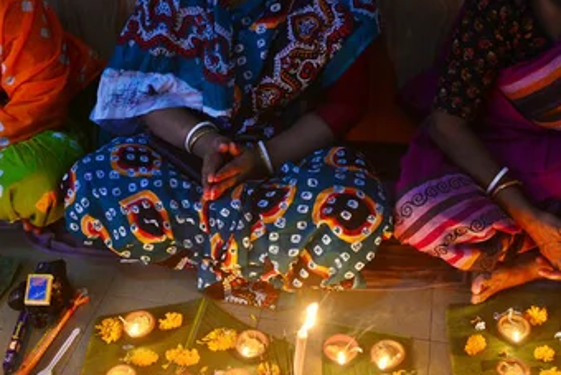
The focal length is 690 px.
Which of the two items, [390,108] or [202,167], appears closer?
[202,167]

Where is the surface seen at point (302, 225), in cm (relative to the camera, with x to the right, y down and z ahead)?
(8, 13, 243)

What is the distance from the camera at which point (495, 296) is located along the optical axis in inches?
98.7

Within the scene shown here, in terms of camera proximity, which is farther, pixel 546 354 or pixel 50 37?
pixel 50 37

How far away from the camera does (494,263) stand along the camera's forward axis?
8.02ft

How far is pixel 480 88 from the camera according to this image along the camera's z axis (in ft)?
8.19

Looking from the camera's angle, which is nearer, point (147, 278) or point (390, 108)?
point (147, 278)

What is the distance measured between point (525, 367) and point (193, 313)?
115 cm

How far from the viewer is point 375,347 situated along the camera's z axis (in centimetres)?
230

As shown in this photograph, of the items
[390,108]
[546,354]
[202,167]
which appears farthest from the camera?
[390,108]

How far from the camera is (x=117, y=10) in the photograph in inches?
134

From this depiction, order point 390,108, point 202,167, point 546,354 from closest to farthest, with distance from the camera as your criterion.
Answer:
point 546,354 < point 202,167 < point 390,108

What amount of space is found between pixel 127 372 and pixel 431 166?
1.30 metres

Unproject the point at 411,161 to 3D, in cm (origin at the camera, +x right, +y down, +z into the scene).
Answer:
(51, -10, 267)

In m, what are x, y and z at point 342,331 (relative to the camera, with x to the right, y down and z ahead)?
(0.22, 0.50, 2.44)

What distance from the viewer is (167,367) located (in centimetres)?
232

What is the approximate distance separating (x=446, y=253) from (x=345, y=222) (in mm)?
387

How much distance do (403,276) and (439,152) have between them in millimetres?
489

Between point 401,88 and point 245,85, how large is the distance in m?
0.82

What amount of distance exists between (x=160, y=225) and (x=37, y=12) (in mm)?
1061

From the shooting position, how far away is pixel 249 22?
255 cm

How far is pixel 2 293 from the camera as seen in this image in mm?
2671

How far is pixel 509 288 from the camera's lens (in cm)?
253
